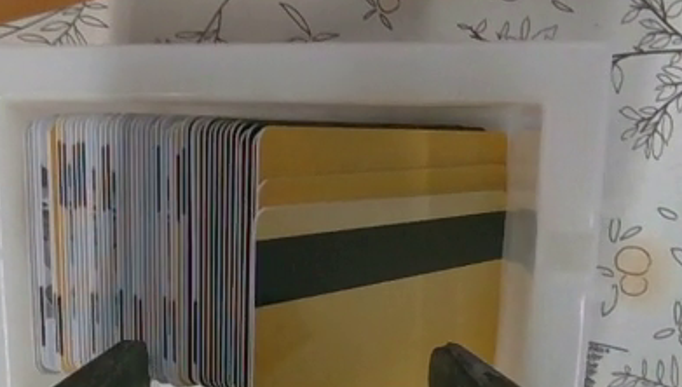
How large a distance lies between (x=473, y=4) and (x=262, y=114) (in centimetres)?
8.4

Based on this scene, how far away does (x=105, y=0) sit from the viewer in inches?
8.57

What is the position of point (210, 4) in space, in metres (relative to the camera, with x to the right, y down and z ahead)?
(-0.037, -0.052, 0.214)

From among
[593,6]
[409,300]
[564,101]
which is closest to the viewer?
[564,101]

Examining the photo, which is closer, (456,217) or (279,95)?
(279,95)

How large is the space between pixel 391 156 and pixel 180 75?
0.163ft

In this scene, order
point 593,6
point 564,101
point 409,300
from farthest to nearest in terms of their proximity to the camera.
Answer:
point 593,6
point 409,300
point 564,101

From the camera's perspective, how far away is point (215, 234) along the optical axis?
0.14m

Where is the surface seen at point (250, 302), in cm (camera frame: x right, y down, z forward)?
(-1.7, 2.1, 14.1)

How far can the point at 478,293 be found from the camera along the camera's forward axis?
191mm

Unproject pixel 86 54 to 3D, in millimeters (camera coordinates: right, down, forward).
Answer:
(-47, -26, 139)

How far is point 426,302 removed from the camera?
0.574ft

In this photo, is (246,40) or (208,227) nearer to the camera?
(208,227)

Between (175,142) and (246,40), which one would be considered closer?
(175,142)

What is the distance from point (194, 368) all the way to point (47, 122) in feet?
0.19

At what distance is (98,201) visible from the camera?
0.15 meters

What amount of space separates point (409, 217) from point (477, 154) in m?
0.03

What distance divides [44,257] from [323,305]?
0.189ft

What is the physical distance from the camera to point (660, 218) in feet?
0.66

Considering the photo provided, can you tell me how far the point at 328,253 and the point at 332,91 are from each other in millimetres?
34

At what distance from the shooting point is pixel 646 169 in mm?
201

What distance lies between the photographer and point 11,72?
14.1cm

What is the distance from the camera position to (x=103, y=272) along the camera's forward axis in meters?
0.15
